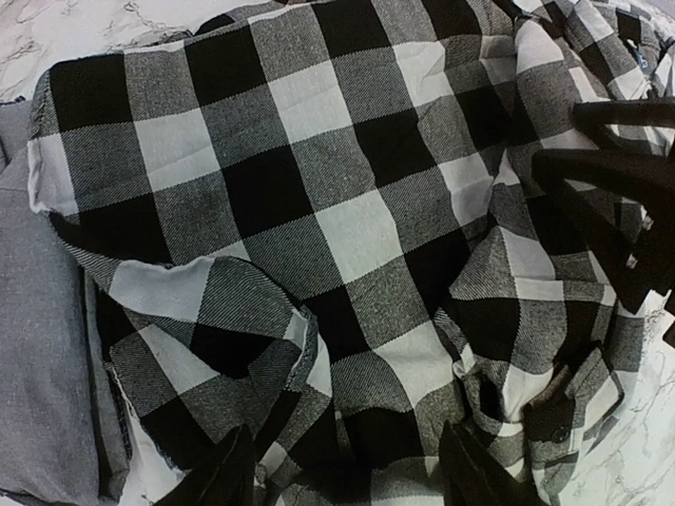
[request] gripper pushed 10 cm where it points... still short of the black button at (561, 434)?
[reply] No
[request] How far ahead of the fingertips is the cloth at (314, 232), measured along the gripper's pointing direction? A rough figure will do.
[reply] 11 cm
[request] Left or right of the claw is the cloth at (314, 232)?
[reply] Left
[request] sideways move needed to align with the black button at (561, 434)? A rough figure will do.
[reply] 12 cm to the right
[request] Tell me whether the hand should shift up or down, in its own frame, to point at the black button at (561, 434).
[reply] Down
